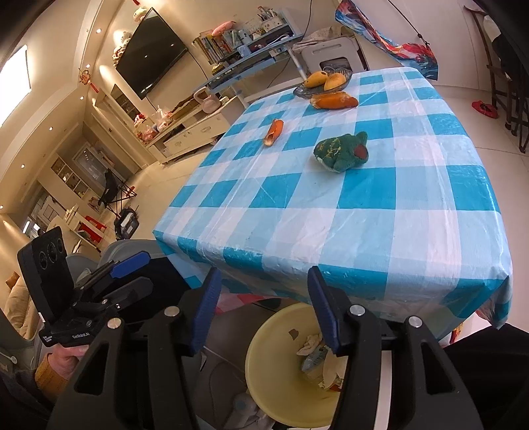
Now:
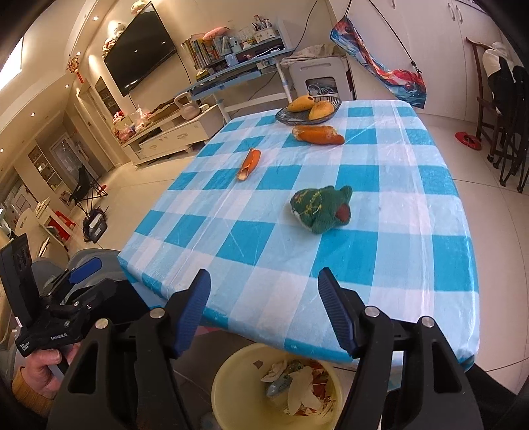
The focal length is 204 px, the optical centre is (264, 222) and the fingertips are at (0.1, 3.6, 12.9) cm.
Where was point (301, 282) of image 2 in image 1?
[328, 214]
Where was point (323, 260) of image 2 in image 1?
[347, 194]
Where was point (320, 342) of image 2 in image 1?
[351, 263]
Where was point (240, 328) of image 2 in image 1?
[274, 264]
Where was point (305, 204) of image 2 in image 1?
[326, 149]
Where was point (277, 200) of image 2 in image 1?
[302, 155]
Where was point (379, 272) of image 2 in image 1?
[400, 198]
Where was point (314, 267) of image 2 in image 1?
[340, 200]
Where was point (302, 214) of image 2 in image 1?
[324, 158]
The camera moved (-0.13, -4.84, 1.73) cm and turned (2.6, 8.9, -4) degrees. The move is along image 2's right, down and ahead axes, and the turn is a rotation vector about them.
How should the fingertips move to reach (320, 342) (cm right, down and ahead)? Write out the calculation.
Match in image 1: (351, 263)
Lens distortion: too large to triangulate
Depth by eye ≈ 12.9 cm
Right of the camera ≈ 4.2 cm
Down from the camera ≈ 9.0 cm
Offset = (right, down, depth) - fingertips = (4.2, 9.0, 12.9) - (0.1, 3.6, 12.9) = (4.1, 5.4, 0.0) cm
Between the fingers? no
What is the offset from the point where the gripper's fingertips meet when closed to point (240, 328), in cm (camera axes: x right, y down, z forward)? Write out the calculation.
Match in image 1: (274, 264)
Lens distortion: too large to triangulate
Depth by eye ≈ 16.1 cm
Right of the camera ≈ -2.1 cm
Down from the camera ≈ 9.3 cm
Offset = (right, down, depth) - fingertips = (-2.1, 9.3, 16.1) - (0.1, 3.6, 12.9) = (-2.2, 5.7, 3.2) cm
Between the fingers? no
